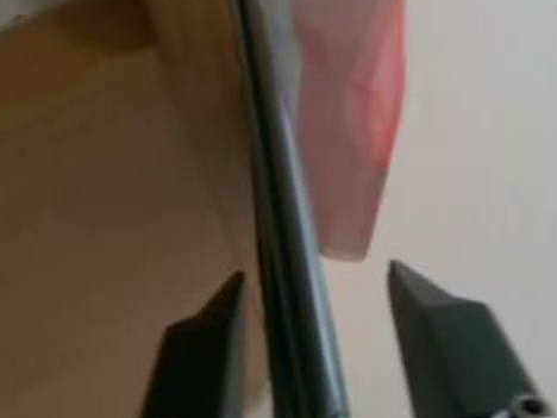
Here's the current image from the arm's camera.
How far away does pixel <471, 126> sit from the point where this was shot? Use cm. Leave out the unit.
44.0
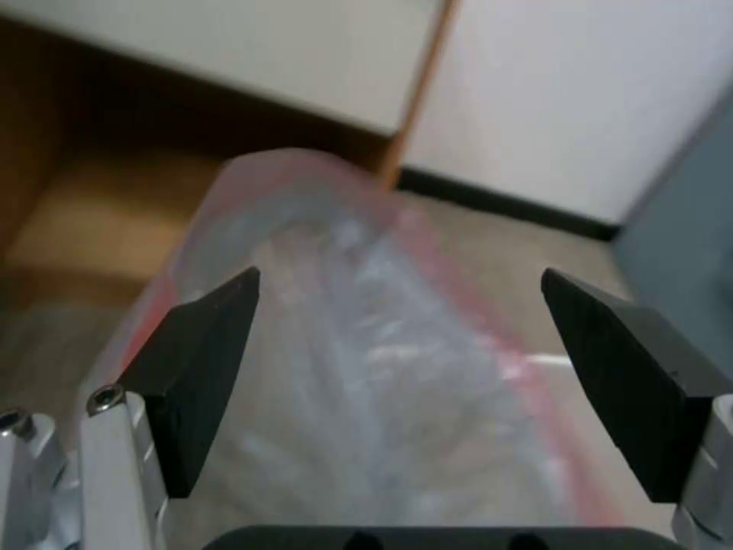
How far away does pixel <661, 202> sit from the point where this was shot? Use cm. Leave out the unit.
94.7
